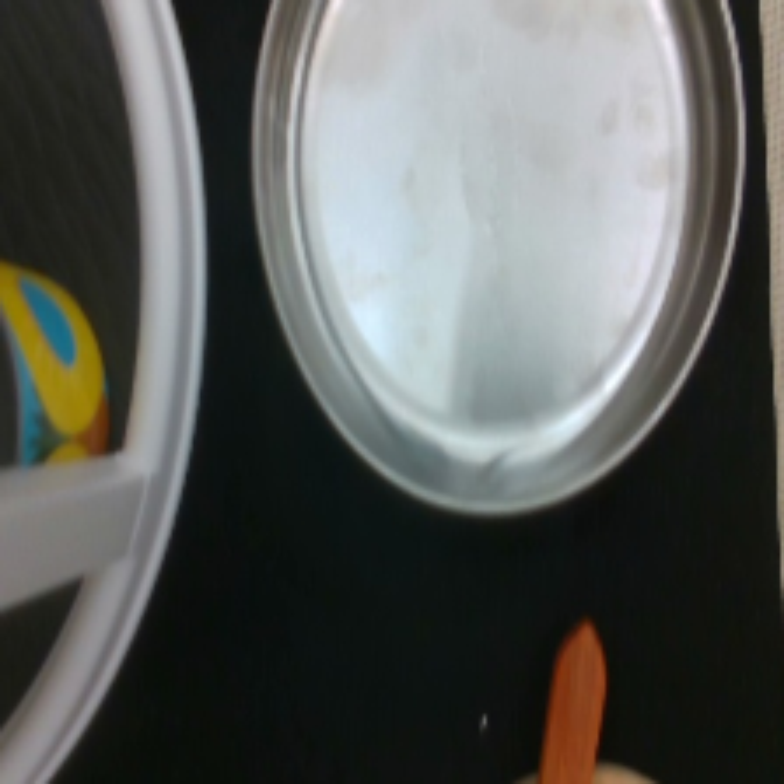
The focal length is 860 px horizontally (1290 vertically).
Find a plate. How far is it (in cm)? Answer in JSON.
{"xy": [502, 236], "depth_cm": 30.1}
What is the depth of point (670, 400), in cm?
28.9
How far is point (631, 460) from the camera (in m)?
0.30
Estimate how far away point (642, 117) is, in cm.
29.9
